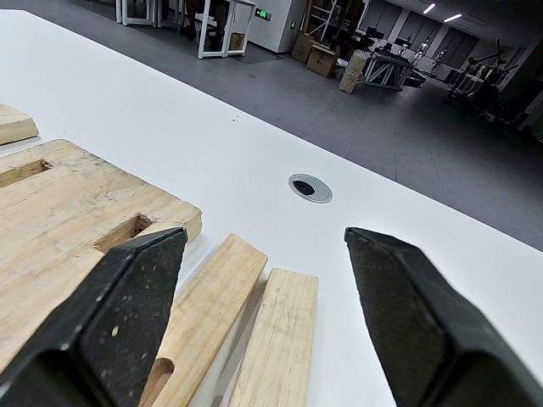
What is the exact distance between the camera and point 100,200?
0.179 meters

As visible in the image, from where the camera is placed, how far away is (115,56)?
0.461 metres

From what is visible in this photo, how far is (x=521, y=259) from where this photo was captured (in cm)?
34.2

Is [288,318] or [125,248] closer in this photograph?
[125,248]

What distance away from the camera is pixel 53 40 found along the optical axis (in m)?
0.434

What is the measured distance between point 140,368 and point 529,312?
37.3 centimetres

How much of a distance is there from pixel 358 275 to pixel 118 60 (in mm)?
547

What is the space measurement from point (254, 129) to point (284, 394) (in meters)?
0.360

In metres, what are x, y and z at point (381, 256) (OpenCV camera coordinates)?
(0.033, 0.011, 0.075)

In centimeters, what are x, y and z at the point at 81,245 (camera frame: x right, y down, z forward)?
(-10.8, 1.5, 15.0)

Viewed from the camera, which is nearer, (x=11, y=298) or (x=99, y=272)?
(x=99, y=272)

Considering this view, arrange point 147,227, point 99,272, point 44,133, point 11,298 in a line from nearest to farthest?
point 99,272 → point 11,298 → point 147,227 → point 44,133

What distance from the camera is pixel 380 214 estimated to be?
32.5cm

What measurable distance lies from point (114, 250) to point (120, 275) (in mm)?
12

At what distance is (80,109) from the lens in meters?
0.304

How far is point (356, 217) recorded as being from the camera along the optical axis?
306mm

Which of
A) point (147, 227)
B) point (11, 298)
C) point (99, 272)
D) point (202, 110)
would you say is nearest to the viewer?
point (99, 272)

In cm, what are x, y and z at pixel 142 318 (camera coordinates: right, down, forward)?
(-3.4, 2.7, 7.0)

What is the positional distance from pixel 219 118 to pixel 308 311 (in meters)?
0.332

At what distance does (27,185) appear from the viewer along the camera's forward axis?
16.9cm

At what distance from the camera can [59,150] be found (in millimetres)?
203

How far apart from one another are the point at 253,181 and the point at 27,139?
219mm

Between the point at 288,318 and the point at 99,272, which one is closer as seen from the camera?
the point at 99,272
